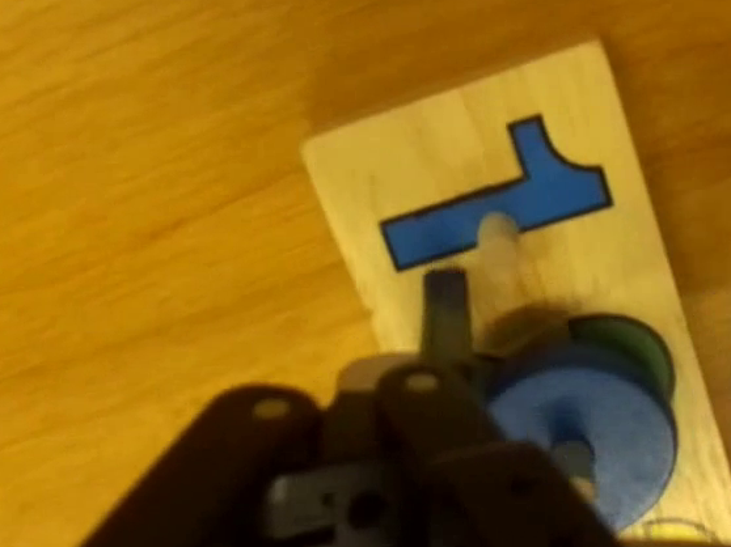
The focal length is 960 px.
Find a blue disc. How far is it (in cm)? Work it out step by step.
Pixel: (567, 393)
Edges: (522, 357), (666, 483)
Size in pixels = √((666 - 522)² + (483 - 357)²) = 191 px
Actual size ≈ 3.4 cm
Depth = focal length · actual size / size in pixels = 960 · 3.4 / 191 = 17.1 cm
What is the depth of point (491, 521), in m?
0.090
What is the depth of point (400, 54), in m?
0.169
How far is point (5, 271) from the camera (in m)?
0.187
